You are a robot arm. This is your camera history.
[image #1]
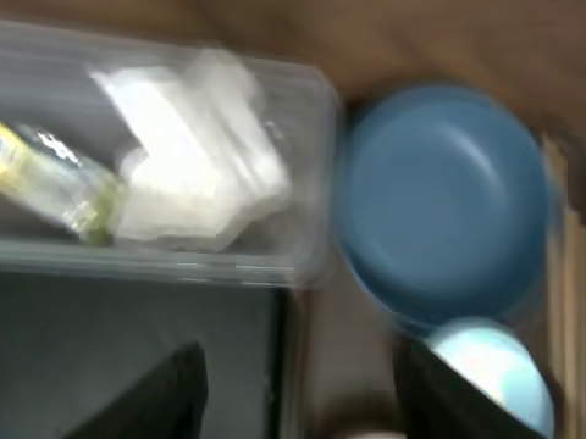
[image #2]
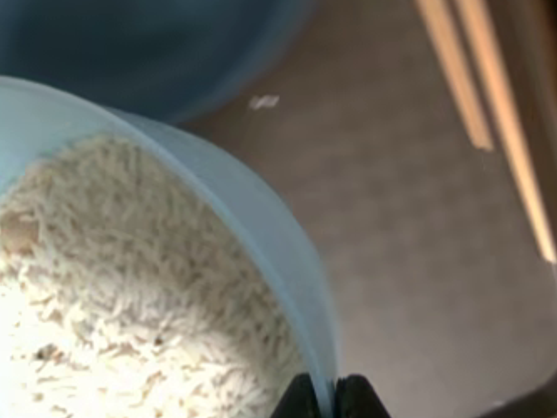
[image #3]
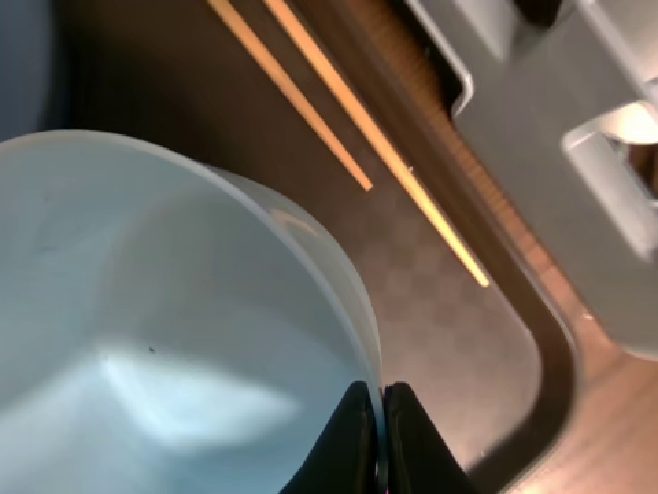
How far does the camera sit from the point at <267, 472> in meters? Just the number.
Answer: 0.139
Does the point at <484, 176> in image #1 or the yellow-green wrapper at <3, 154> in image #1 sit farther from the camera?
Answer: point at <484, 176> in image #1
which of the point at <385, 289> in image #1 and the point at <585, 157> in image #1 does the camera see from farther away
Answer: point at <585, 157> in image #1
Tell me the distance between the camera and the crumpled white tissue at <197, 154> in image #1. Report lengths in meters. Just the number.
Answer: 0.290
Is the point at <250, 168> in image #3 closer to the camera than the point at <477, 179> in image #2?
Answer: Yes.
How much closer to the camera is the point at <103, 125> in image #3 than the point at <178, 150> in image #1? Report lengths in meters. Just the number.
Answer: 0.091
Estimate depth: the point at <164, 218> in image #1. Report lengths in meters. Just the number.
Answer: 0.309
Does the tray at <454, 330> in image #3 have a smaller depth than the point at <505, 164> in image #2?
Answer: Yes.
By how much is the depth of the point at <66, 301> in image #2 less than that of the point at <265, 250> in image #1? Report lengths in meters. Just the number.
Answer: 0.199
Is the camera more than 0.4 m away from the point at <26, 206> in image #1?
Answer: No.
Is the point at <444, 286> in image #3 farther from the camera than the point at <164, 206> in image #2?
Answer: Yes.
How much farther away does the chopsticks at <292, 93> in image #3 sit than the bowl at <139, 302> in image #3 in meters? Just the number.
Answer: 0.065
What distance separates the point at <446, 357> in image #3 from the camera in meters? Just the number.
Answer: 0.208
